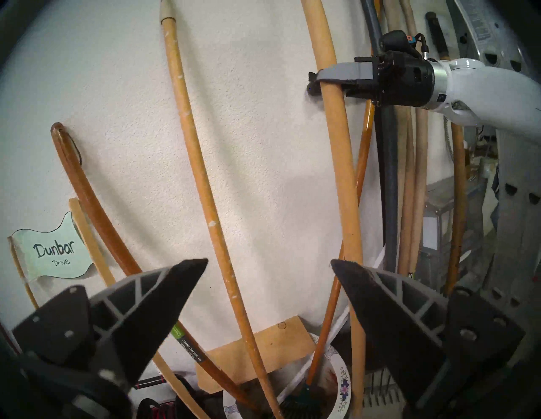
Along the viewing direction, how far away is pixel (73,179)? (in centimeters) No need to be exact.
32 centimeters.

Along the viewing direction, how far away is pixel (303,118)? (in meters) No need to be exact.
0.48 meters.

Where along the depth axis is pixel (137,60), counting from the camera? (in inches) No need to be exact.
13 inches.

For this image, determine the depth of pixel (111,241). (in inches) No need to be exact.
14 inches.

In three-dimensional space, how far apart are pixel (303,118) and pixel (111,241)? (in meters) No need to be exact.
0.49 meters.

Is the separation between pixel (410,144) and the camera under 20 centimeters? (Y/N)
N.

